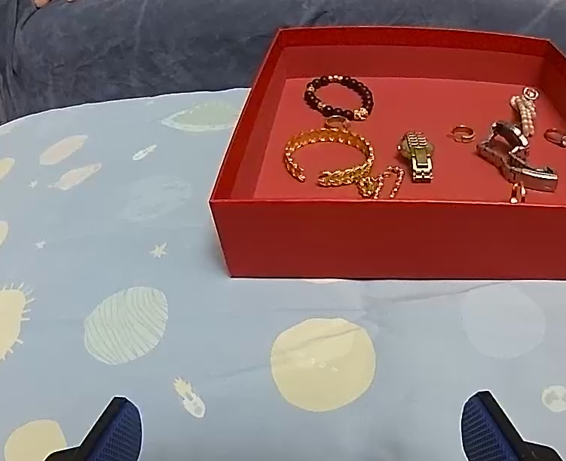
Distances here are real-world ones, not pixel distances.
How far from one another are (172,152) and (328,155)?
0.376ft

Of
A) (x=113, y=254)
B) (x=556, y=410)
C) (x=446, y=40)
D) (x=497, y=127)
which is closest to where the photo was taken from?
(x=556, y=410)

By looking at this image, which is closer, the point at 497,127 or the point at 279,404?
the point at 279,404

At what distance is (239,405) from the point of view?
0.606ft

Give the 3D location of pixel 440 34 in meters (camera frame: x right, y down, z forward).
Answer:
(0.130, -0.169, 0.357)

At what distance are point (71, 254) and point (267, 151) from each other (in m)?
0.146

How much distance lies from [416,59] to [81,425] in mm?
366

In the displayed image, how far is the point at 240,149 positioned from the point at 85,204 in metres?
0.125

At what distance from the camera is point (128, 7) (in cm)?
82.9

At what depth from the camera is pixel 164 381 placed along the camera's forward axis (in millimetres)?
197

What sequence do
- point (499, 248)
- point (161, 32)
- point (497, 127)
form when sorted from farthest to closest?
point (161, 32) → point (497, 127) → point (499, 248)

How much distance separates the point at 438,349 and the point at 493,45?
11.41 inches

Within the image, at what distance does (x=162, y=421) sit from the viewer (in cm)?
18.2

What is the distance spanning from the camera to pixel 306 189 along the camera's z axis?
0.927 ft

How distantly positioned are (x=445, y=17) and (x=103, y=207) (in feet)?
2.164

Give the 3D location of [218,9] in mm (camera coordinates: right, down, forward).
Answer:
(-121, -409, 790)

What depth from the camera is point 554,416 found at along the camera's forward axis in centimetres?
16.0

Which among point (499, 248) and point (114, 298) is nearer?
point (499, 248)

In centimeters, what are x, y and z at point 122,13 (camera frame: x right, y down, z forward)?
(-32.2, -44.0, 83.2)

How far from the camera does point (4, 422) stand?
185mm

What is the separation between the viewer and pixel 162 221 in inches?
10.97

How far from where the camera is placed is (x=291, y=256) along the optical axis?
22.1 cm
